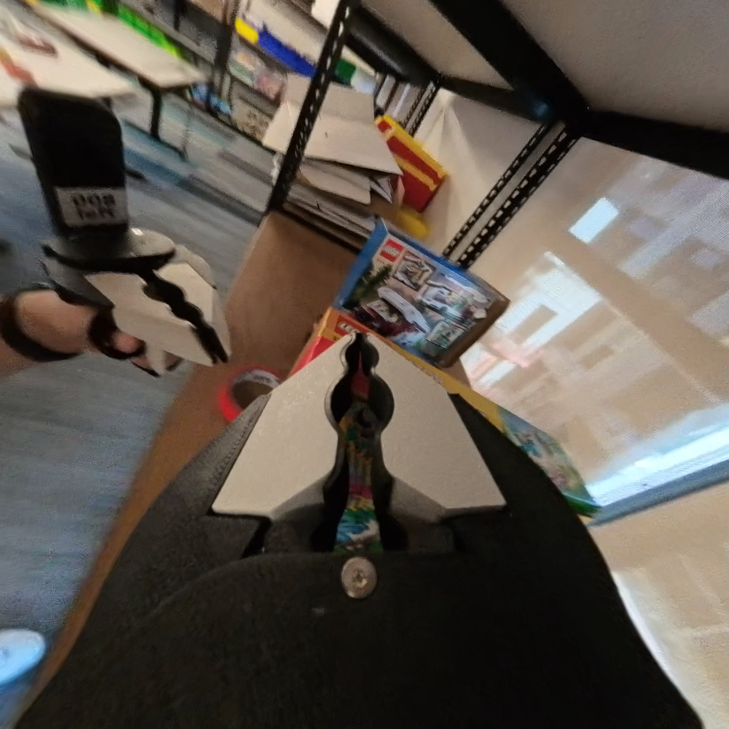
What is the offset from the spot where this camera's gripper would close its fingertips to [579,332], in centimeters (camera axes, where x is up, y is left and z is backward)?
(4.9, -42.5, -45.0)

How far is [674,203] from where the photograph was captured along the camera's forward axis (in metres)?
0.527

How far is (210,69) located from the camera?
4.602 metres

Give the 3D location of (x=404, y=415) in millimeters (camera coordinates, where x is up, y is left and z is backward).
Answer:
(-15, -12, -88)

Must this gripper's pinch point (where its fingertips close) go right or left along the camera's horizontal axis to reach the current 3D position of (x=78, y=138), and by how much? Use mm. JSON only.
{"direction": "left", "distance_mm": 172}

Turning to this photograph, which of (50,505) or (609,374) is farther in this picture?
(50,505)

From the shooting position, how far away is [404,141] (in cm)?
124.9

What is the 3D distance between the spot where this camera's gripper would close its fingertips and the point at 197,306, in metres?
0.115

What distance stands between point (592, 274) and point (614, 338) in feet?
0.509

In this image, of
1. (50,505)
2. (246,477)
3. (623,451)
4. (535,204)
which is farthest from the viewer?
(50,505)

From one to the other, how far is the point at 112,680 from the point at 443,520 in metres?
0.055

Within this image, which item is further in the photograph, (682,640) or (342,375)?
(682,640)

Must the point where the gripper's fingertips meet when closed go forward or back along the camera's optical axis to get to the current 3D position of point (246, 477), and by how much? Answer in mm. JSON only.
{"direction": "back", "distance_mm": 82}

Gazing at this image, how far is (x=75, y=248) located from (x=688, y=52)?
721 millimetres

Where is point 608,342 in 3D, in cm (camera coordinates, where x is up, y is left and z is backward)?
(4.0, -43.9, -55.0)

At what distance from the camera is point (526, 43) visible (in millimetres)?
642

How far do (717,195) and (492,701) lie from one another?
753 mm

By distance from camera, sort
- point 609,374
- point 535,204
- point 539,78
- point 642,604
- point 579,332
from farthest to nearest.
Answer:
point 535,204 → point 539,78 → point 579,332 → point 609,374 → point 642,604

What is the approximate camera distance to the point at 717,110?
1.485 feet

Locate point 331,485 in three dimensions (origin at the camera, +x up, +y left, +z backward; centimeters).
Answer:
(-2.8, 0.8, -7.0)

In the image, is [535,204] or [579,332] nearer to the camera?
[579,332]

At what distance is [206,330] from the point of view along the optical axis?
7.32 inches

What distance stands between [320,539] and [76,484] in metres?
1.580

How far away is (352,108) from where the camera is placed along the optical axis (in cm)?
115.4

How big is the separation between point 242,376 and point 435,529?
40.7cm

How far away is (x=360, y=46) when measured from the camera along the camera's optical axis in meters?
2.527

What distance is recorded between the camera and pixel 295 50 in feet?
15.475
